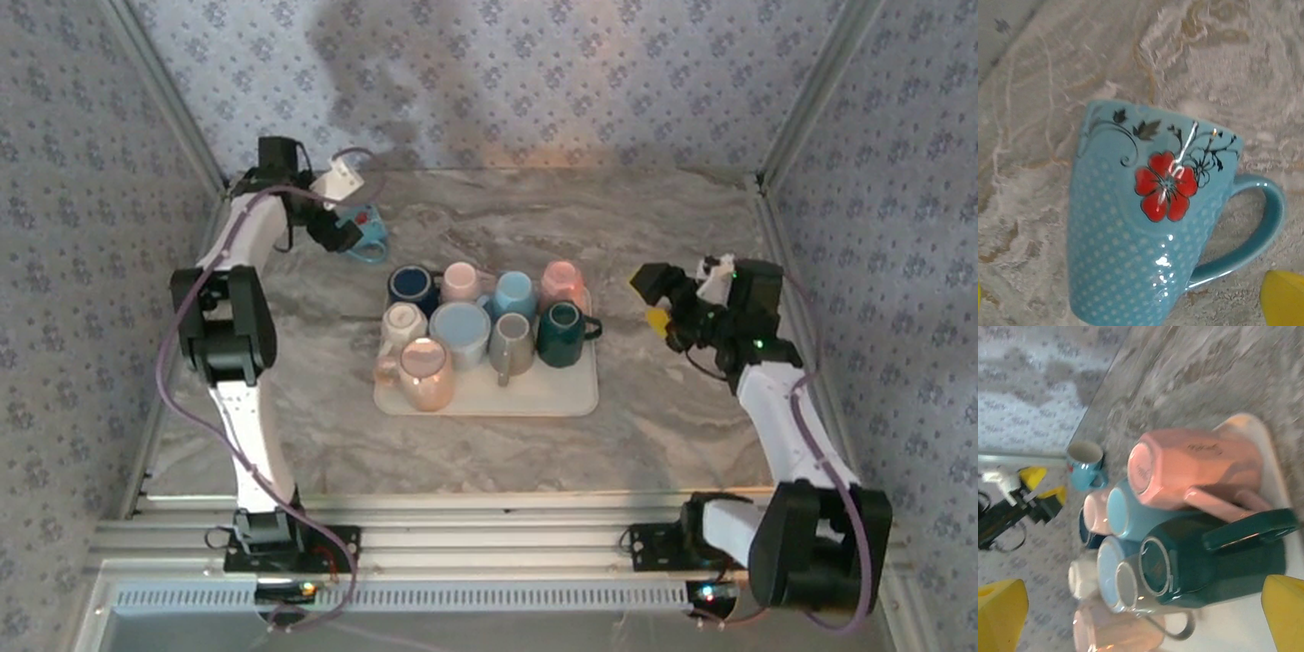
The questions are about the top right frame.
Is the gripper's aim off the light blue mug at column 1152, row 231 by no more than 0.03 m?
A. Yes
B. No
A
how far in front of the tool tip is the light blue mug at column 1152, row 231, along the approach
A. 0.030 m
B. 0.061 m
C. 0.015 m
A
